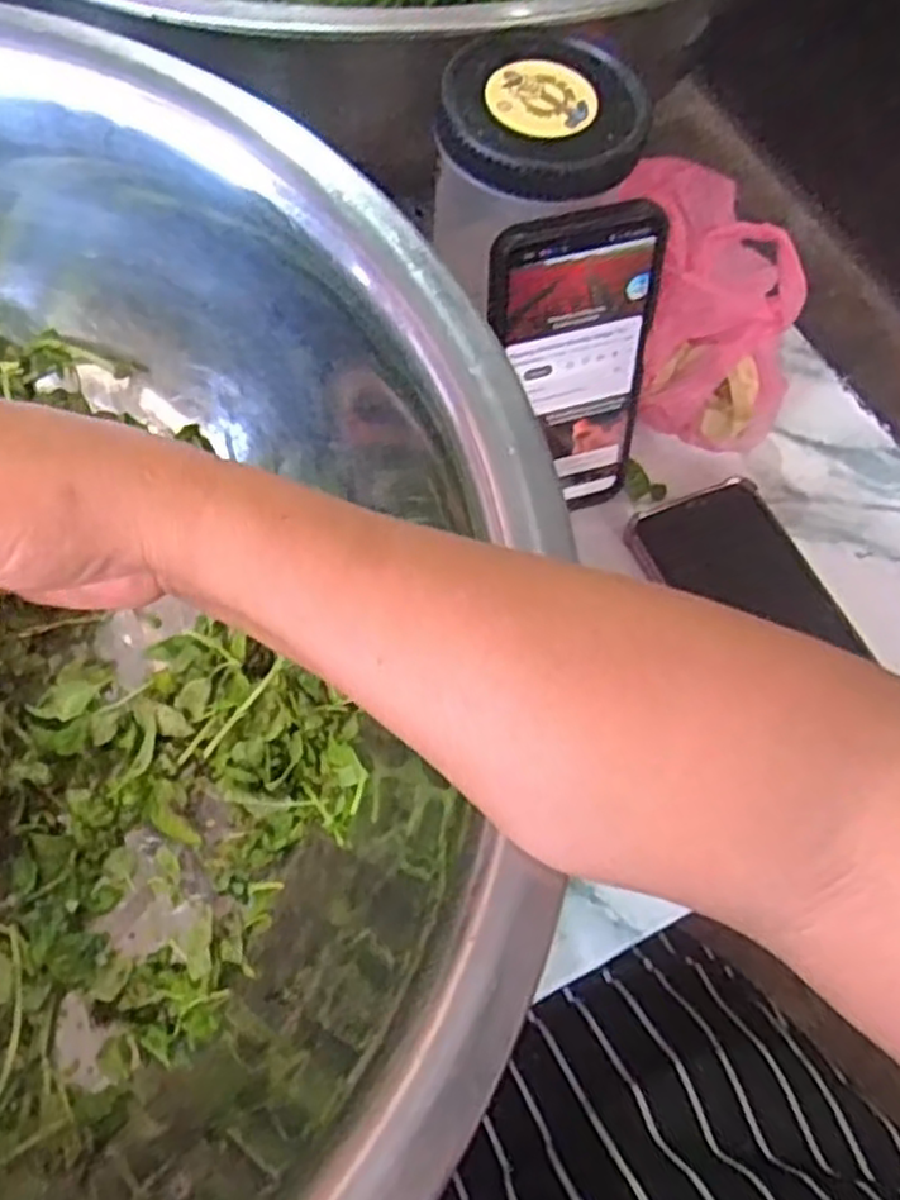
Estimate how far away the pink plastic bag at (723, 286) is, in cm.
49.7
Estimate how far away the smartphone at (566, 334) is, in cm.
45.6
